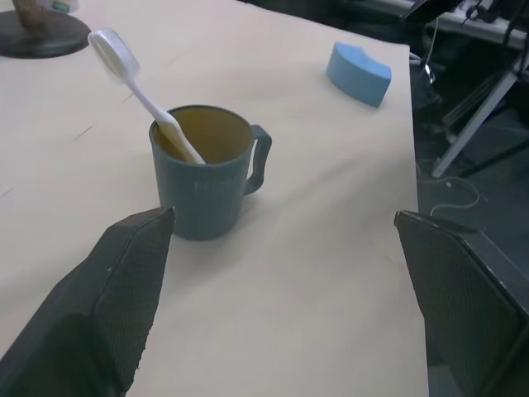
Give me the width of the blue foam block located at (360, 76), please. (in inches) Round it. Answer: 3 inches
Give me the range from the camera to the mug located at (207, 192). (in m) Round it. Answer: 0.24 meters
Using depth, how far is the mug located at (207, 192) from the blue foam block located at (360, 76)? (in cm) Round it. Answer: 36 centimeters
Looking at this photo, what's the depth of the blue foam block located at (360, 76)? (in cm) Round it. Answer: 49 centimeters
